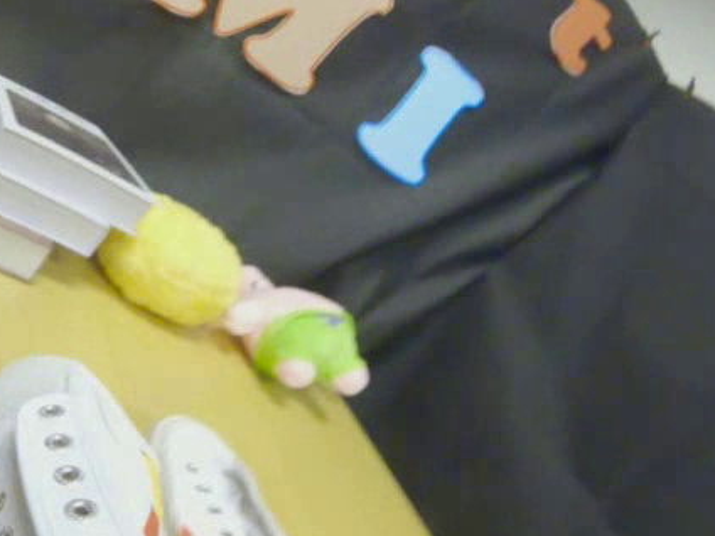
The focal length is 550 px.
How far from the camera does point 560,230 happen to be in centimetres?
128.3

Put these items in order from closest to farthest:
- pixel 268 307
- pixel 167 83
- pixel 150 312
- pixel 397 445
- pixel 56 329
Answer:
pixel 56 329
pixel 150 312
pixel 268 307
pixel 167 83
pixel 397 445

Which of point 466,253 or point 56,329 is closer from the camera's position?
point 56,329

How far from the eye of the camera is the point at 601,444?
96.4 cm

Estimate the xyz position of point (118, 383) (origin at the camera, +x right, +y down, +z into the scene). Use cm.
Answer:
(-17.4, 9.7, 37.1)

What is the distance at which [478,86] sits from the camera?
1071 millimetres

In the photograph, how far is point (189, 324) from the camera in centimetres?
53.4

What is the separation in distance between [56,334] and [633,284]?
45.30 inches

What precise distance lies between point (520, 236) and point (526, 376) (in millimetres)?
380

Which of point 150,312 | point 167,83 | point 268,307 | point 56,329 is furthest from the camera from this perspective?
point 167,83

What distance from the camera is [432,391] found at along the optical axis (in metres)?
1.192

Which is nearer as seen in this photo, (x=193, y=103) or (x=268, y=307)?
(x=268, y=307)

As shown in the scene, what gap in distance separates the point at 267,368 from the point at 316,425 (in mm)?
101

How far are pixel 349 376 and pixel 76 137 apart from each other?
1.400 feet

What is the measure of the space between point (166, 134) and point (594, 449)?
3.295 feet

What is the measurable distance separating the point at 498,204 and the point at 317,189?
45.1 centimetres

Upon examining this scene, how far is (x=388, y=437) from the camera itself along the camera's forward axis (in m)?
1.180

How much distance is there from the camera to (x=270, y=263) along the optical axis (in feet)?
3.295

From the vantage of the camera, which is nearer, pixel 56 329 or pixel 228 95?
pixel 56 329

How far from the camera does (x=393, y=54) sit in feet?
3.142

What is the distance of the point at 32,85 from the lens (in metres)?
0.692

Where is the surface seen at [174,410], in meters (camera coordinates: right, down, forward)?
(-0.142, 0.129, 0.406)

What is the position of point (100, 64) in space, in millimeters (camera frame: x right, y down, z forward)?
(-356, -374, 733)
